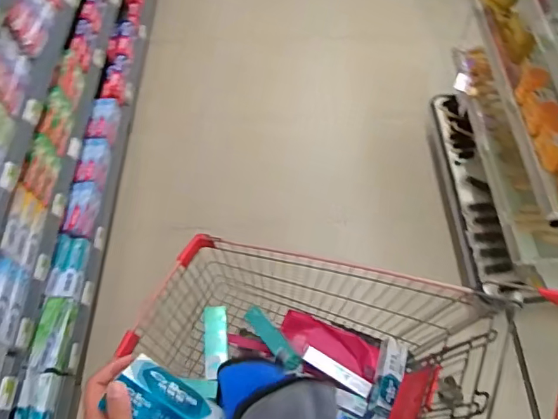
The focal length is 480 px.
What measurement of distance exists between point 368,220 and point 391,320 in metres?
0.871

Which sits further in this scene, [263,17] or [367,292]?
[263,17]

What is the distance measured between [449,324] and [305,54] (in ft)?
5.767

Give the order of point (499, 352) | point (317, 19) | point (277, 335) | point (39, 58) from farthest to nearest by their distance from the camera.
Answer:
point (317, 19)
point (39, 58)
point (277, 335)
point (499, 352)

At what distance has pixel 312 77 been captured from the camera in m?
2.363

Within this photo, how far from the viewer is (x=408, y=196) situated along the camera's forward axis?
194.0 centimetres

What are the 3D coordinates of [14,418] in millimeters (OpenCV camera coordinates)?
(-667, 536, 1287)

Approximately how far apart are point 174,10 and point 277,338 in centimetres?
205.0

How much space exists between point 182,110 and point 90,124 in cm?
58.1

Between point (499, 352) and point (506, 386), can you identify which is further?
point (506, 386)

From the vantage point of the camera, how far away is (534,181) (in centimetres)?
120.3

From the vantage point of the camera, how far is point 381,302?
3.450 ft

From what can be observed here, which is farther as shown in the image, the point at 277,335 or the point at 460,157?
the point at 460,157

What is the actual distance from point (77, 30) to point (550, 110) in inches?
65.03

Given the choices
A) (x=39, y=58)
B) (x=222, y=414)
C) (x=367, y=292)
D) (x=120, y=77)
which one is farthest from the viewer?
(x=120, y=77)

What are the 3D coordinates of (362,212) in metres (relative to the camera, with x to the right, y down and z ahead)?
(0.349, 0.015, 1.956)

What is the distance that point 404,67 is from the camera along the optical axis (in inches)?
88.92

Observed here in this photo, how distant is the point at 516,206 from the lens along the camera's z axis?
1.435 metres

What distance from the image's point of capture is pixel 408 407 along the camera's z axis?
3.116ft

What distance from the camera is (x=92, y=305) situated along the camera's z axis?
163.2cm

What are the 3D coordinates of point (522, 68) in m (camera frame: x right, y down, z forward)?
(0.676, -0.392, 1.276)

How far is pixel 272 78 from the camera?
2.404 m

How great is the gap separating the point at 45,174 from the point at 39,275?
0.986 ft
